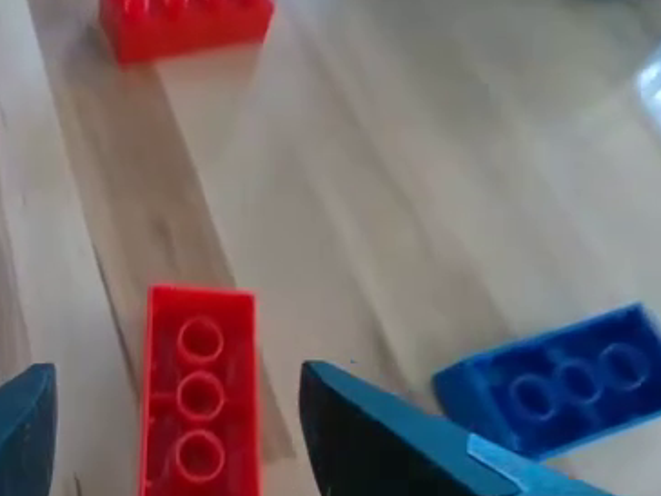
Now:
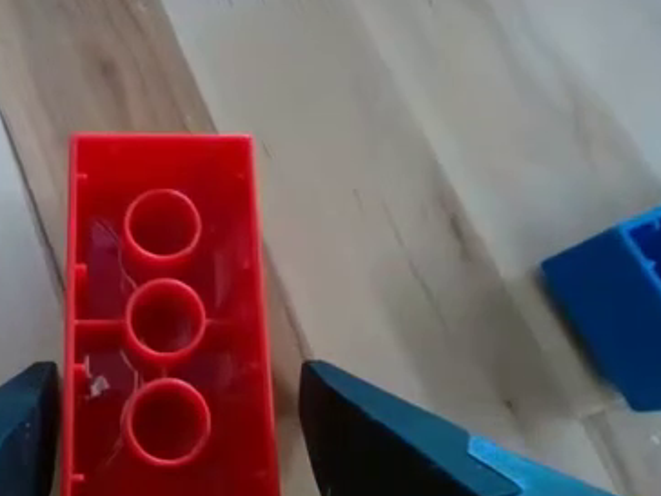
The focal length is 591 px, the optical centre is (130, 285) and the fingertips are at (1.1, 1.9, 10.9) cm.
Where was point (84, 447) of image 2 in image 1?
[151, 467]
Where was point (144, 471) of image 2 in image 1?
[184, 483]
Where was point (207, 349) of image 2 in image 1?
[224, 416]
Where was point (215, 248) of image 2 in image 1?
[230, 356]
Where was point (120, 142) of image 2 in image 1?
[177, 291]
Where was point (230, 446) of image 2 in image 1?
[234, 473]
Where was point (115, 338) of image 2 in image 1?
[170, 406]
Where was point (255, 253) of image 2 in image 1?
[253, 364]
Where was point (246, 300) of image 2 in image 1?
[247, 390]
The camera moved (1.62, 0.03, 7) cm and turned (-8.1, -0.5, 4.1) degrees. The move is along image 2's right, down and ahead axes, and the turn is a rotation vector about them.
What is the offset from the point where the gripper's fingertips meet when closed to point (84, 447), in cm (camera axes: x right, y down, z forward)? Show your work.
In image 1: (151, 467)
Lens distortion: small
Corrected for the turn = (151, 467) rotated by (8.1, 0.5, -4.1) degrees = (165, 377)
Shift in x = 165 - 84 = 81 px
Pixels from centre = 165 - 130 = 35 px
Depth = (focal length · move right - pixels from centre · move ahead) / shift = (591 · 1.62 - 35 · 7) / 81 = (957.42 - 245) / 81 = 712.42 / 81 = 8.8 cm
Right of the camera = (x - centre x) · depth / focal length = (84 - 130) · 8.8 / 591 = -0.7 cm
Down from the camera = (y - centre y) · depth / focal length = (447 - 285) · 8.8 / 591 = 2.4 cm
Offset = (right, down, depth) - fingertips = (-0.7, 2.4, 8.8) - (1.1, 1.9, 10.9) = (-1.8, 0.5, -2.1) cm
Between the fingers? yes
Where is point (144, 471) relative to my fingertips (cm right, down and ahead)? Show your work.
In image 1: (184, 483)
Lens distortion: small
Corrected for the turn = (184, 483) rotated by (8.1, 0.5, -4.1) degrees = (198, 390)
Shift in y = 390 - 471 = -81 px
Pixels from centre = 390 - 285 = 105 px
Depth = (focal length · move down - pixels from centre · move ahead) / shift = (591 · 0.03 - 105 · 7) / (-81) = (17.73 - 735) / (-81) = -717.27 / (-81) = 8.9 cm
Right of the camera = (x - centre x) · depth / focal length = (144 - 130) · 8.9 / 591 = 0.2 cm
Down from the camera = (y - centre y) · depth / focal length = (471 - 285) · 8.9 / 591 = 2.8 cm
Offset = (right, down, depth) - fingertips = (0.2, 2.8, 8.9) - (1.1, 1.9, 10.9) = (-0.9, 0.9, -2.0) cm
Between the fingers? yes
